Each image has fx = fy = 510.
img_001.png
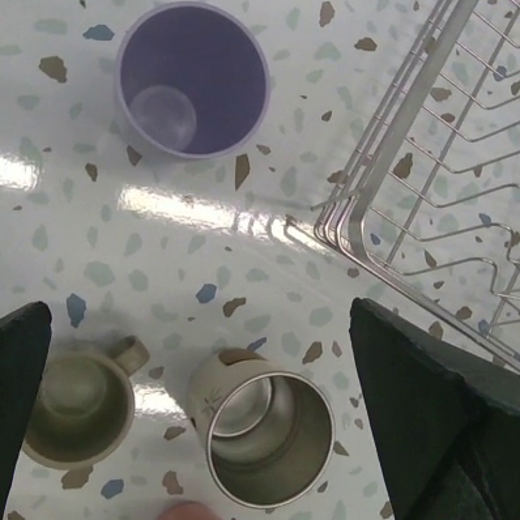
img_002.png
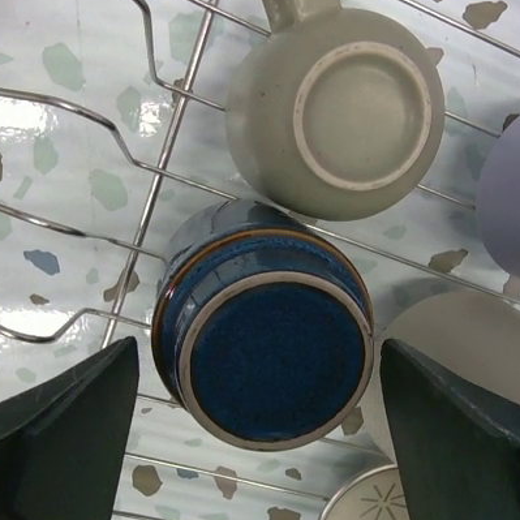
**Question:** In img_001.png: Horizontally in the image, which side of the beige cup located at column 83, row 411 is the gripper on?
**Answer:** Right

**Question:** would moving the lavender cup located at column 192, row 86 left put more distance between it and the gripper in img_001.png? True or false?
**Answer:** True

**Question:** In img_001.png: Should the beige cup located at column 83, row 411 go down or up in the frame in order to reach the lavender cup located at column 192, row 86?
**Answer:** Up

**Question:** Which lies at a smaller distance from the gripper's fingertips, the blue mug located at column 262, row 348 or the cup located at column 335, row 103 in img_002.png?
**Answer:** The blue mug

